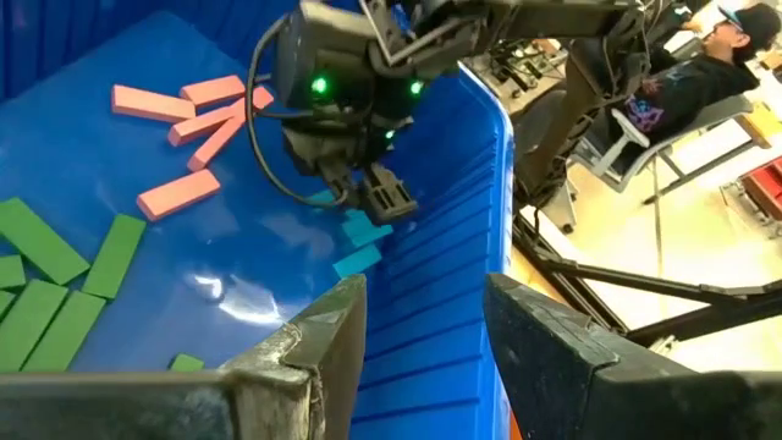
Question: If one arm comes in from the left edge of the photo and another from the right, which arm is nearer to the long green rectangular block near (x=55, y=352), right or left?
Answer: left

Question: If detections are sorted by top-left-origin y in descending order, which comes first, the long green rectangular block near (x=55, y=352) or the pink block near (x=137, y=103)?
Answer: the long green rectangular block

